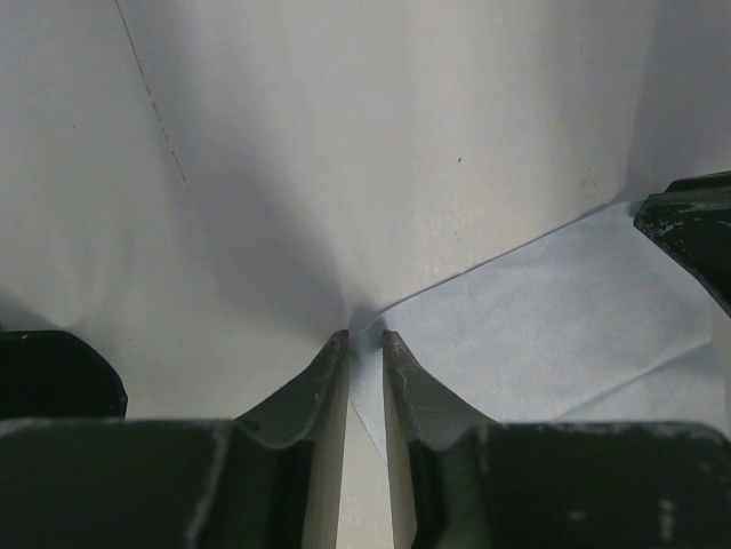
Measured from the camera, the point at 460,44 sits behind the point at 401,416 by 2.2 inches.
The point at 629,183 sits 6.1 inches from the camera.
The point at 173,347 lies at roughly 5.6 inches from the camera.
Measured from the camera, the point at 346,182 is 5.5 inches away.
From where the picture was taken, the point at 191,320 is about 5.6 inches away.
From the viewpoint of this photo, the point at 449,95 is 5.4 inches away.
